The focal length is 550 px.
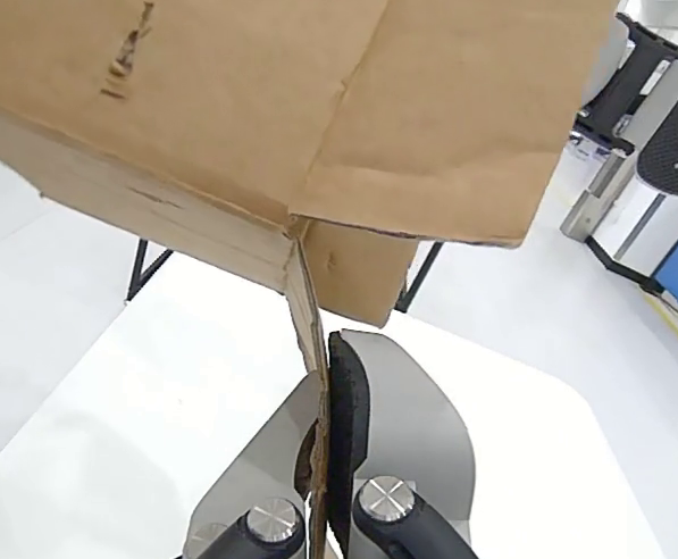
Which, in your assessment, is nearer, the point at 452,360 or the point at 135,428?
the point at 135,428

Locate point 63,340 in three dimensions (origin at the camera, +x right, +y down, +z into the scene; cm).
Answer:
(-62.7, 14.2, 123.0)

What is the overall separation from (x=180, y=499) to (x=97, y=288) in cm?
120.9

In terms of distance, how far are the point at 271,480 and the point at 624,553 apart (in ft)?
1.740

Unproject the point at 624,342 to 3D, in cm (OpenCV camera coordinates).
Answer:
(158.6, 36.4, 305.0)

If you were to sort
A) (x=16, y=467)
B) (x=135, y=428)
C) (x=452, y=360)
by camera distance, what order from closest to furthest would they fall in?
(x=16, y=467)
(x=135, y=428)
(x=452, y=360)

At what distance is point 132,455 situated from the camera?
0.369 m

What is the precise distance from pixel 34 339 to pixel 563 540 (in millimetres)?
1145

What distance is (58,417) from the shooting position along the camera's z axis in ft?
1.221

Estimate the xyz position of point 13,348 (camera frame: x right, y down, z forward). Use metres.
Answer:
(-0.693, 0.149, 1.154)

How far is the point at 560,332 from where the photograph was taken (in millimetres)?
2789

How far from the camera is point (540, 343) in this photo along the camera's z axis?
2.566 m

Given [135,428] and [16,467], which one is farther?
[135,428]

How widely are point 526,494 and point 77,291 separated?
1.241 m

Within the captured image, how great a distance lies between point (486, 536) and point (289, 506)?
41.5 cm

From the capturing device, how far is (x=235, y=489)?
0.302 ft

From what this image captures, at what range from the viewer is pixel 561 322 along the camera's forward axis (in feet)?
9.649

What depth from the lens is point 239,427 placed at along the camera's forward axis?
43.1 cm

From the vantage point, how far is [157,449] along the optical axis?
0.383 meters

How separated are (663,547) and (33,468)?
1.909m

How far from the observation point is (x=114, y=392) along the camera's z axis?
411 mm

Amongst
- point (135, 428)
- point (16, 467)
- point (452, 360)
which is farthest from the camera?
point (452, 360)
